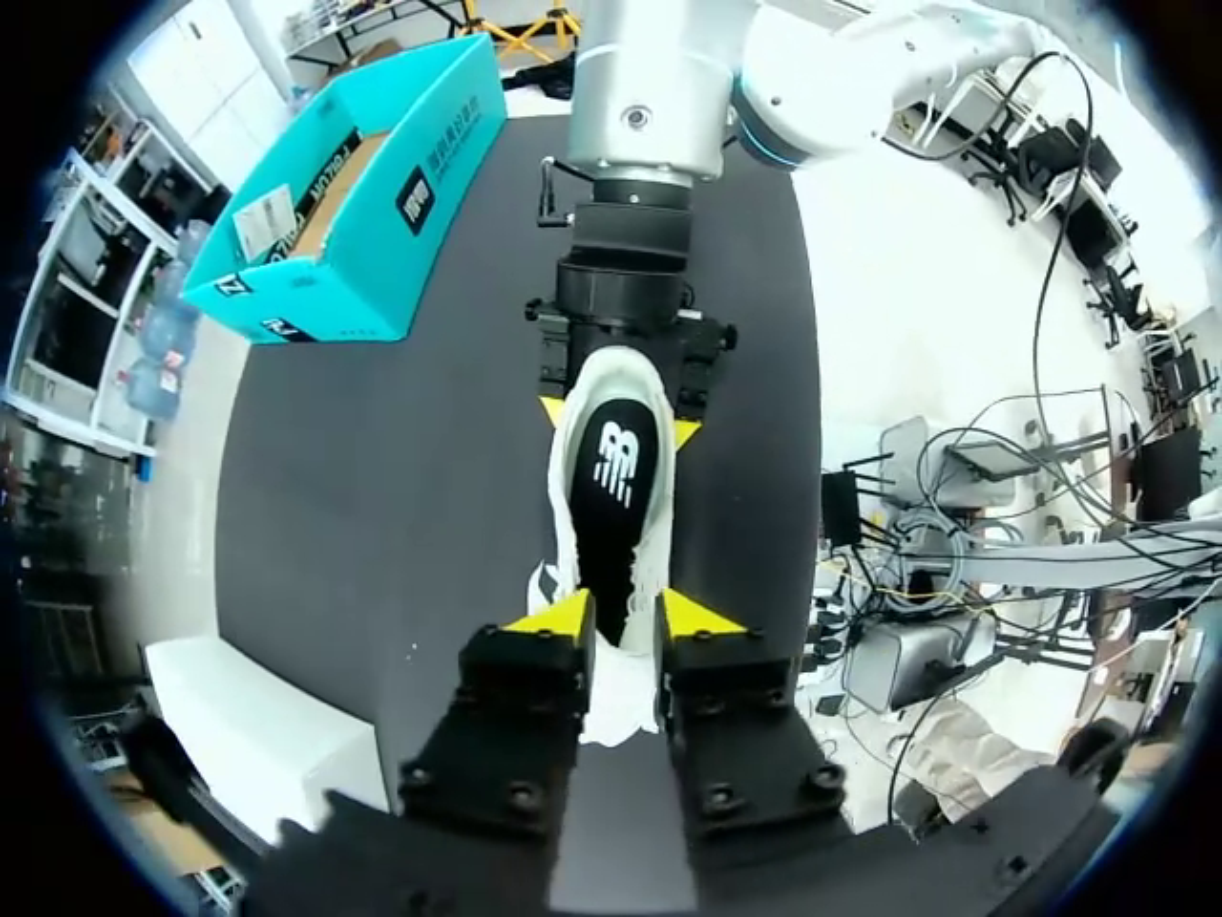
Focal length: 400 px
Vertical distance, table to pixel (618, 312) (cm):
15.8
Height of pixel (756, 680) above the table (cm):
25.0
